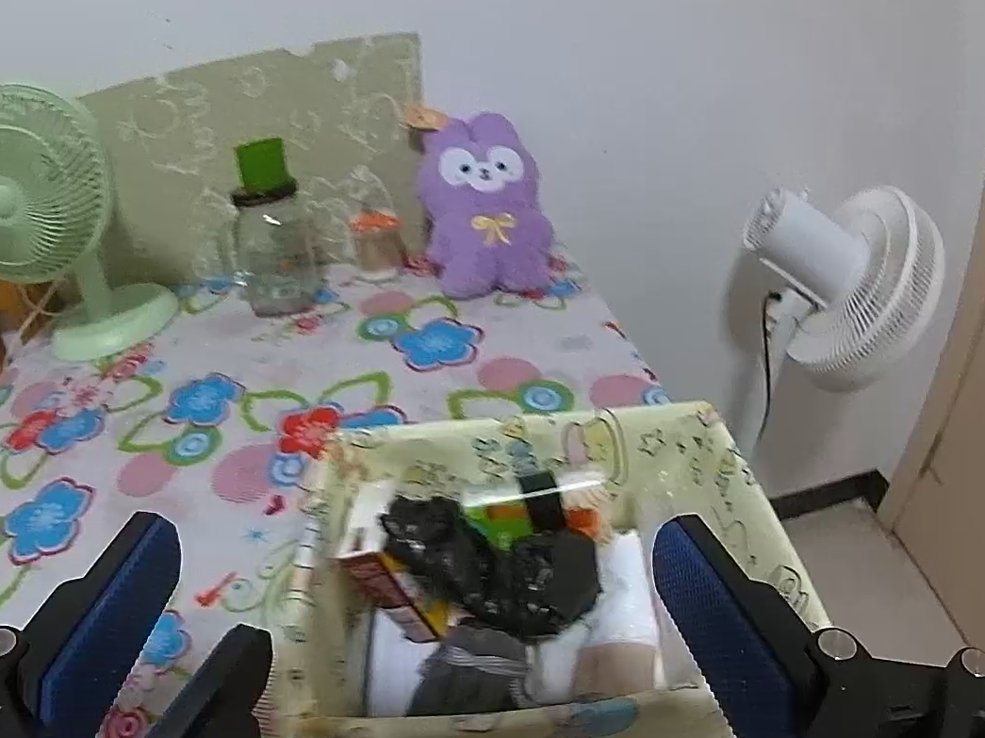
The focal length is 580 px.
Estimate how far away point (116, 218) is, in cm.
70.0
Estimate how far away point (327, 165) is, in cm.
69.0
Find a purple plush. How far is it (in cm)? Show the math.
Pixel: (479, 178)
Edge pixels: (429, 215), (537, 197)
Span in the image = √((537 − 429)² + (215 − 197)²) = 109 px
Actual span ≈ 12.1 cm
Distance = focal length × actual span / span in the image = 580 × 12.1 / 109 = 64.4 cm
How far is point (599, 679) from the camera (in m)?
0.21
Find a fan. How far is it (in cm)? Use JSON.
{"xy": [24, 200], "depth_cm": 45.2}
